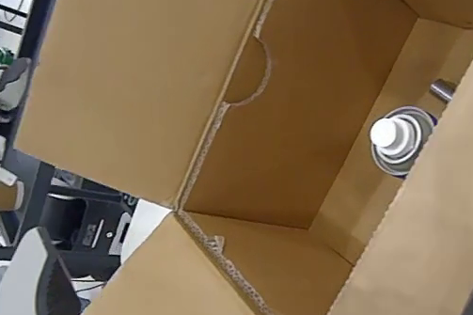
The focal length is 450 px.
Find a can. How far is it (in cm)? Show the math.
Location: (400, 135)
Opposite edges: (379, 167), (415, 107)
Apparent span = √((415 − 379)² + (167 − 107)²) = 70 px
Actual span ≈ 4.2 cm
Depth = focal length × actual span / apparent span = 450 × 4.2 / 70 = 27.0 cm
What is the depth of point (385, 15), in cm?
37.1
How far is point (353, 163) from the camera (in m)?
0.419
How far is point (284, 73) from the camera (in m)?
0.340
